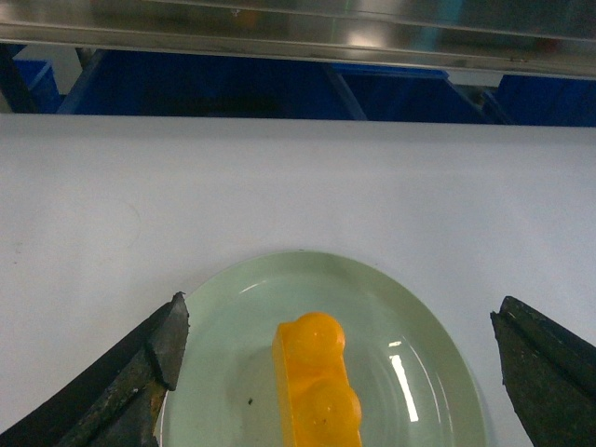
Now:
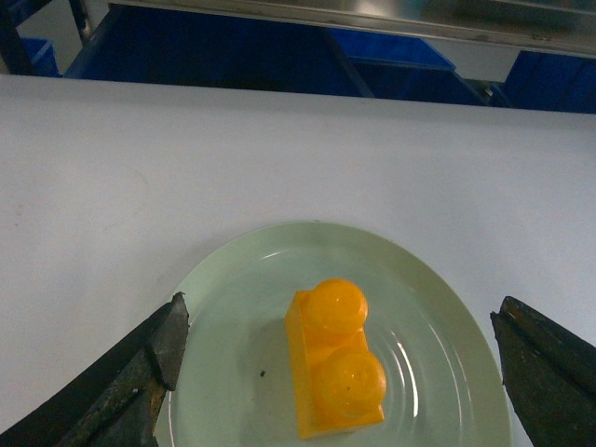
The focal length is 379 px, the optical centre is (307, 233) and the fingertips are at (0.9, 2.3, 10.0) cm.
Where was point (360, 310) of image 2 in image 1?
[338, 342]
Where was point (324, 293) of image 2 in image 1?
[303, 326]
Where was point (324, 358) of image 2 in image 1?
[304, 390]
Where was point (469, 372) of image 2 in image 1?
[451, 399]
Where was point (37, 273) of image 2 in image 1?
[35, 309]
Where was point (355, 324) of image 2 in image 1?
[333, 356]
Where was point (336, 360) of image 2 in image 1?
[314, 392]
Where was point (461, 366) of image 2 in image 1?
[443, 393]
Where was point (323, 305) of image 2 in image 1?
[303, 339]
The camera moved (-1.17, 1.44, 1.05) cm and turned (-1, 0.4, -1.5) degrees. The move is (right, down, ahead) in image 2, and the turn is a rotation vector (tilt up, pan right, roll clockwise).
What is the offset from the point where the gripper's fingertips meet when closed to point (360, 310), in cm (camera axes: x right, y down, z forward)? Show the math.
Match in image 1: (338, 342)
Lens distortion: small
Without the rotation = (338, 342) rotated by (1, -0.4, 1.5) degrees = (332, 336)
Parallax in x = 332 - 360 = -28 px
Pixels from centre = 332 - 307 = 25 px
Depth = (focal length × move right - pixels from centre × move ahead) / parallax = (379 × (-1.17) - 25 × 1.05) / (-28) = (-443.43 - 26.25) / (-28) = -469.68 / (-28) = 16.8 cm
Right of the camera = (x - centre x) × depth / focal length = (360 - 307) × 16.8 / 379 = 2.3 cm
Down from the camera = (y - centre y) × depth / focal length = (310 - 233) × 16.8 / 379 = 3.4 cm
From the fingertips = (right, down, depth) - fingertips = (2.3, 3.4, 16.8) - (0.9, 2.3, 10.0) = (1.4, 1.1, 6.8) cm
Between the fingers? no
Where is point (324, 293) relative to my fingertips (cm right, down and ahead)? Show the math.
Match in image 1: (303, 326)
Lens distortion: small
Without the rotation = (303, 326) rotated by (1, -0.4, 1.5) degrees = (298, 319)
Parallax in x = 298 - 324 = -26 px
Pixels from centre = 298 - 307 = -9 px
Depth = (focal length × move right - pixels from centre × move ahead) / parallax = (379 × (-1.17) - (-9) × 1.05) / (-26) = (-443.43 - (-9.45)) / (-26) = -433.98 / (-26) = 16.7 cm
Right of the camera = (x - centre x) × depth / focal length = (324 - 307) × 16.7 / 379 = 0.7 cm
Down from the camera = (y - centre y) × depth / focal length = (293 - 233) × 16.7 / 379 = 2.6 cm
From the fingertips = (right, down, depth) - fingertips = (0.7, 2.6, 16.7) - (0.9, 2.3, 10.0) = (-0.2, 0.3, 6.7) cm
Between the fingers? no
